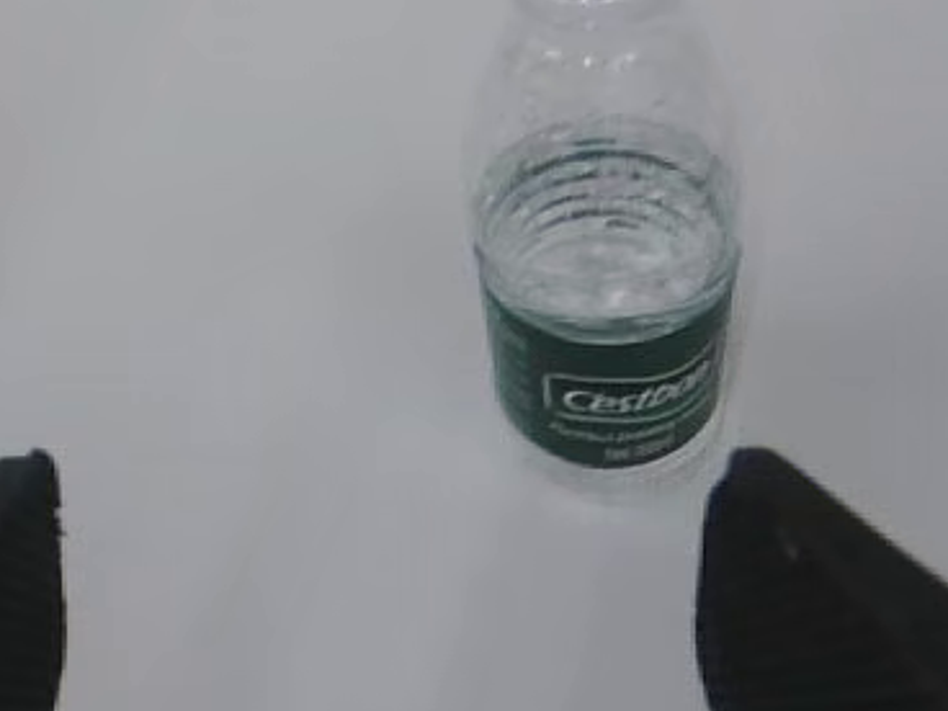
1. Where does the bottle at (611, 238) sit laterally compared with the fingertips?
Right 5.3 centimeters.
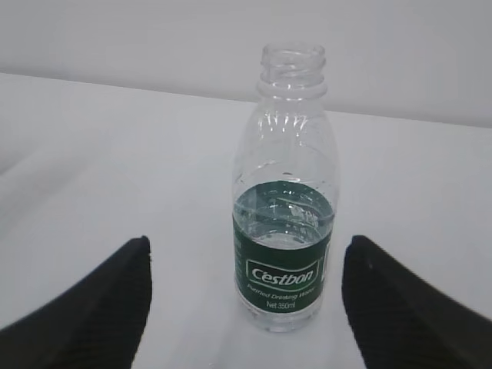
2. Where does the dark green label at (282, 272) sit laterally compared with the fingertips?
Right 2.2 centimeters.
